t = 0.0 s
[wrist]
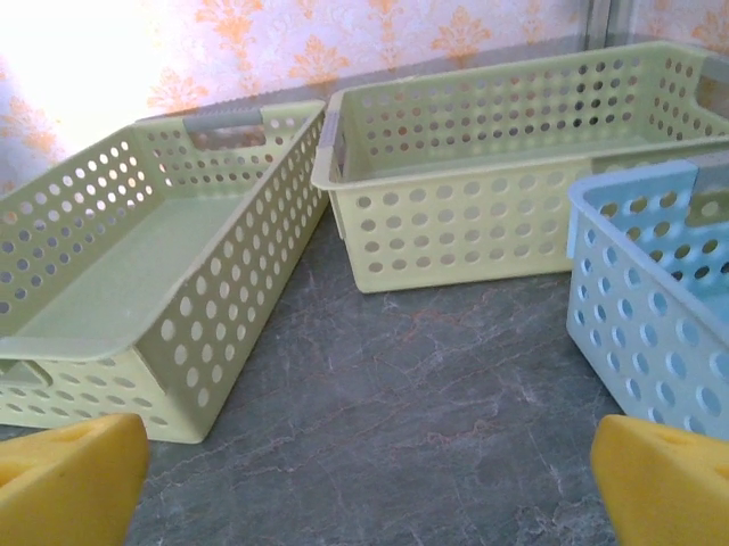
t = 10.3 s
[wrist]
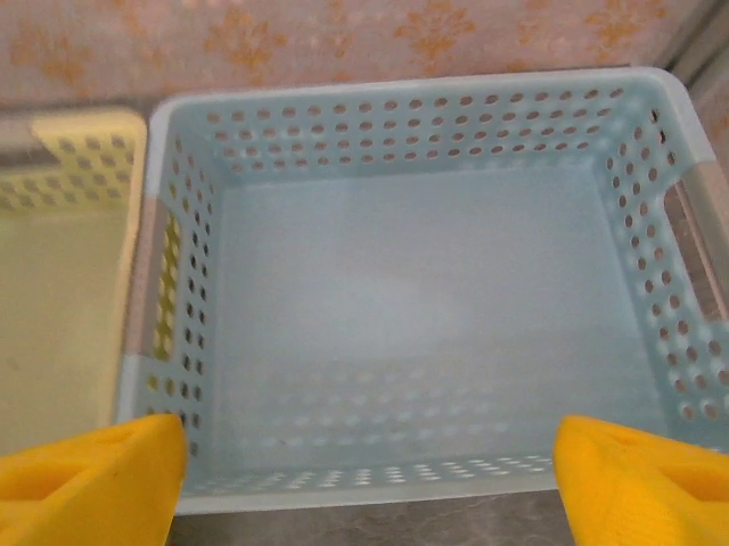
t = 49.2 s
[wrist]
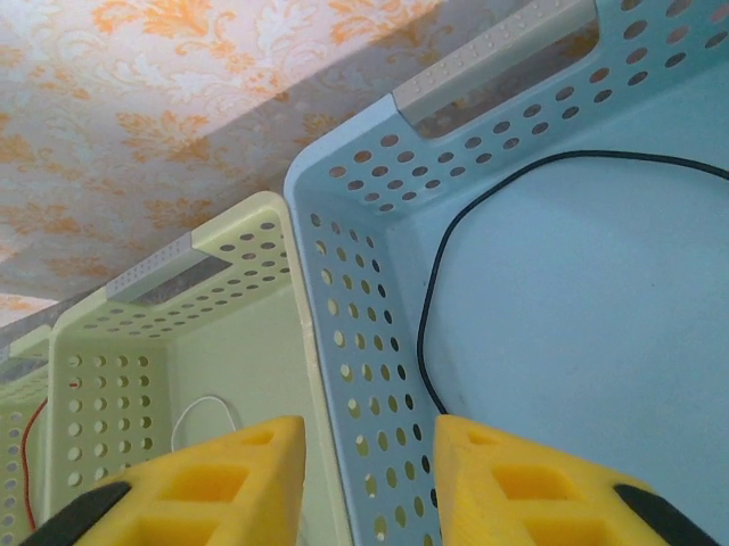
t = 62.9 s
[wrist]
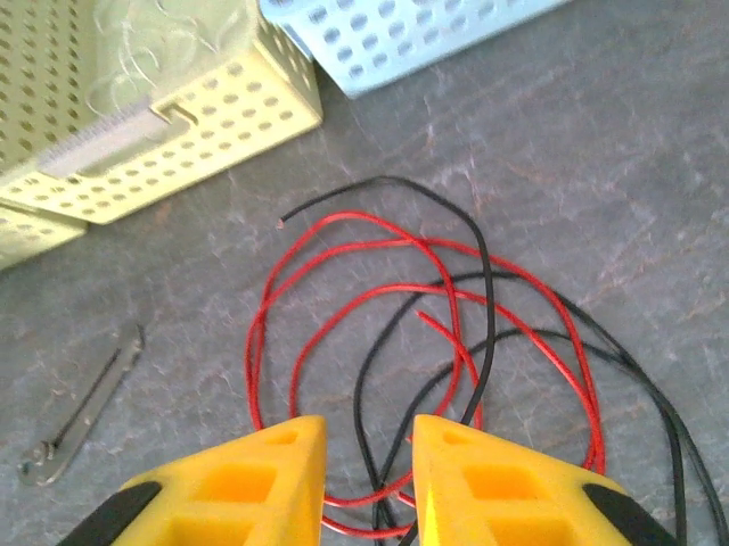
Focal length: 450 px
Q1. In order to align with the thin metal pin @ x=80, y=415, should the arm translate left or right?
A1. left

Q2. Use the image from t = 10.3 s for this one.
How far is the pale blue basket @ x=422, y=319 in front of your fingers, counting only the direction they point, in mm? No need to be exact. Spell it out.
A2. one hundred seventy-one millimetres

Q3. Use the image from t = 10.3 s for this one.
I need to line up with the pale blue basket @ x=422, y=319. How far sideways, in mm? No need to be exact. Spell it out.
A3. right: thirty-three millimetres

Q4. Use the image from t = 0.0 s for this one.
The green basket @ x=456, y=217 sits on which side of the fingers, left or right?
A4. right

